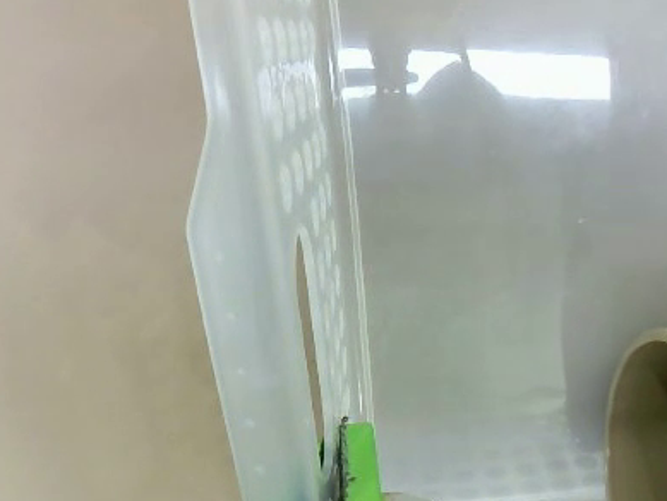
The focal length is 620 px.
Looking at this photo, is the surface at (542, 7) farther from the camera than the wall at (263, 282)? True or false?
true
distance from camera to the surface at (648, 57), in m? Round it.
The camera is 0.14 m from the surface at (648, 57).
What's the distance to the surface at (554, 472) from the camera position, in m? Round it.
I'd estimate 0.20 m.
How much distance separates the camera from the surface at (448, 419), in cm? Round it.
Looks like 19 cm.
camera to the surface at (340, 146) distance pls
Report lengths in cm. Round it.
Around 16 cm.
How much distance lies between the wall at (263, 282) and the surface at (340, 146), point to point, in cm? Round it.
8 cm or so.
